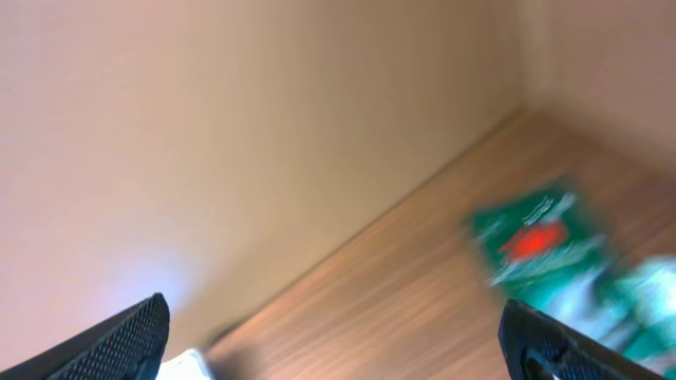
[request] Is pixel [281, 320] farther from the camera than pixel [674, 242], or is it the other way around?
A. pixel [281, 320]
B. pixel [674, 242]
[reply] A. pixel [281, 320]
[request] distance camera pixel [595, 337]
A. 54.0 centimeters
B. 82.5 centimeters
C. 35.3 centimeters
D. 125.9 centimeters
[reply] C. 35.3 centimeters
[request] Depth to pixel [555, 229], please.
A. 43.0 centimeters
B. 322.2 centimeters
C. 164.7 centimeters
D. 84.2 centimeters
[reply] A. 43.0 centimeters
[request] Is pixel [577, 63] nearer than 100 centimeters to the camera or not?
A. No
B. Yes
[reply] B. Yes
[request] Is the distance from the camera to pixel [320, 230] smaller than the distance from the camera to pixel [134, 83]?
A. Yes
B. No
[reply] B. No
